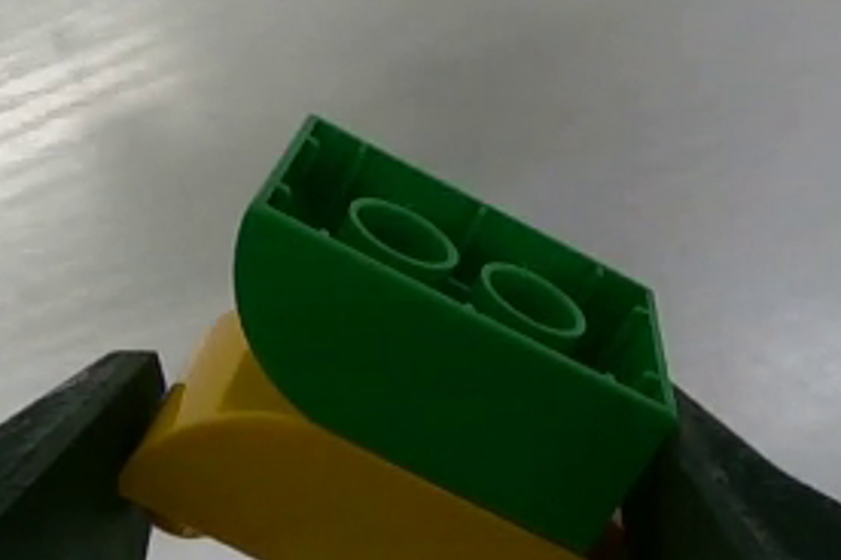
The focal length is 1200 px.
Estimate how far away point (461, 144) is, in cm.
22.2
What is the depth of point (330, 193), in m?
0.131
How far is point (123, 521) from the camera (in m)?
0.135
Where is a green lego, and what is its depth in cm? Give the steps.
Position in the image: (425, 327)
Opposite edges: (243, 231), (656, 447)
Size in pixels = sqrt((656 - 243)**2 + (447 - 231)**2) = 466 px
Physical size ~ 4.5 cm
Distance = focal length * physical size / size in pixels = 1200 * 4.5 / 466 = 11.6 cm
